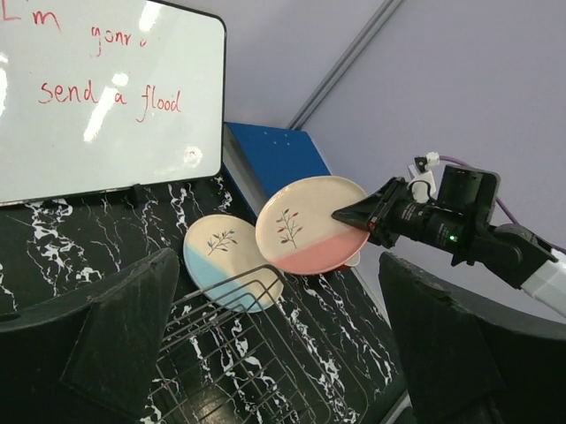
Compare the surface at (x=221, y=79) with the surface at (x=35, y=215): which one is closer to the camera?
the surface at (x=35, y=215)
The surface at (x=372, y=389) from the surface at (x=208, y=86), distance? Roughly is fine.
65cm
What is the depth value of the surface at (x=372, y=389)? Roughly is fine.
66cm
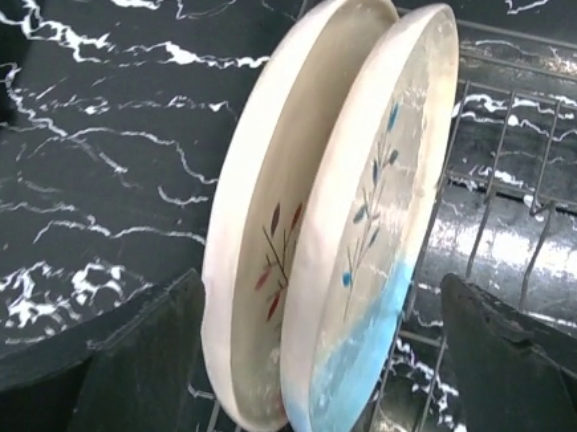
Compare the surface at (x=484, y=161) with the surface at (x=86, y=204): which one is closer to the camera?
the surface at (x=484, y=161)
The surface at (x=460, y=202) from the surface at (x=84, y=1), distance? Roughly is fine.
34cm
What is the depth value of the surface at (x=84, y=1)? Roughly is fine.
44cm
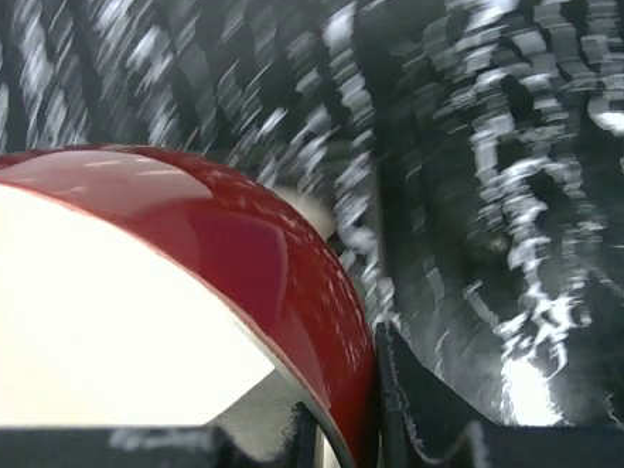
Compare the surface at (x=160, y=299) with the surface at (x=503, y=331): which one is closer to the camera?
the surface at (x=160, y=299)
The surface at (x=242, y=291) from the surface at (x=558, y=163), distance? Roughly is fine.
40cm
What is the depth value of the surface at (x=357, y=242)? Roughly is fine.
47cm
